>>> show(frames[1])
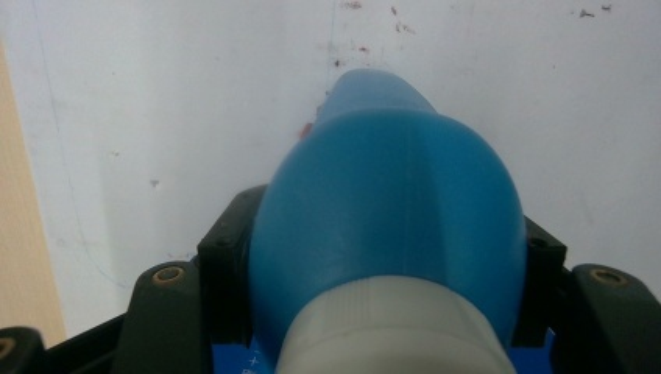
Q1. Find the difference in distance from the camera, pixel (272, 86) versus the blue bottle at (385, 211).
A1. Around 5.7in.

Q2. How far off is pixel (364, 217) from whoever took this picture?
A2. Around 2.5in.

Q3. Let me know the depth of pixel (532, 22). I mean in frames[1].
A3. Around 7.7in.

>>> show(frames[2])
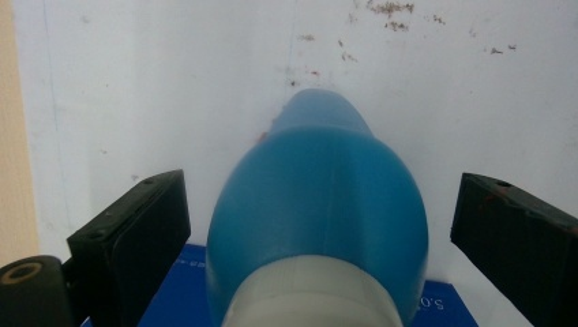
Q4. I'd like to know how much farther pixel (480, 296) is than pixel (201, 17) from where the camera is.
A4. Around 2.2in.

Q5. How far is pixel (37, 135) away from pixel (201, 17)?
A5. Around 6.2in.

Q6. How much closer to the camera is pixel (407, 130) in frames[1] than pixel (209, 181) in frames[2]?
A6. 6.5in.

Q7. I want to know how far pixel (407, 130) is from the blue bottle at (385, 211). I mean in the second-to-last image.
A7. Around 0.7in.

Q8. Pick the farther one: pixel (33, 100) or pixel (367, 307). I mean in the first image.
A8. Pixel (33, 100).

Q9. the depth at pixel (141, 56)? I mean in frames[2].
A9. Around 8.3in.

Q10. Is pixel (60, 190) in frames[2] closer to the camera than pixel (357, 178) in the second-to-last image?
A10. No.

